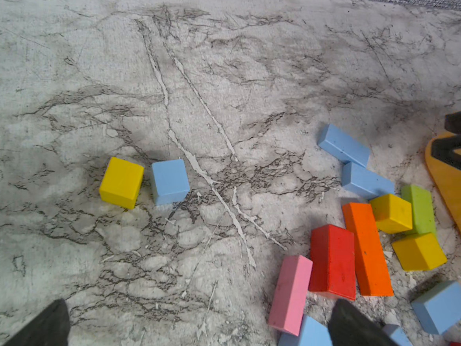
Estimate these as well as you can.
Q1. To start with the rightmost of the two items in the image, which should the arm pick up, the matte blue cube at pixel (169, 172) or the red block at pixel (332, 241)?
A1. the red block

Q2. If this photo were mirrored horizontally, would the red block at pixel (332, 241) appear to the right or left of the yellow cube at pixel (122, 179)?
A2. left

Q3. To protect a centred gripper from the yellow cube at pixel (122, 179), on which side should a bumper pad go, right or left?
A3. left

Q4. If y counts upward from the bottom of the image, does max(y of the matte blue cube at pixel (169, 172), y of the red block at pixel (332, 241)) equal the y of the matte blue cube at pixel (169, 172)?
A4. yes

